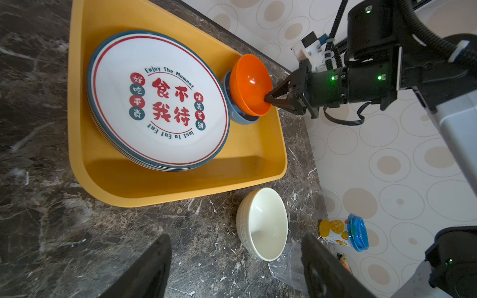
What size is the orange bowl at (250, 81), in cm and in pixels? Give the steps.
Physical span ≈ 11.6 cm
Edge pixels: (251, 54), (251, 115)
Span in pixels = 115 − 54 = 61 px
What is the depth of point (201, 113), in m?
0.294
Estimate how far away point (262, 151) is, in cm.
41.8
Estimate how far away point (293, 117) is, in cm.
62.2
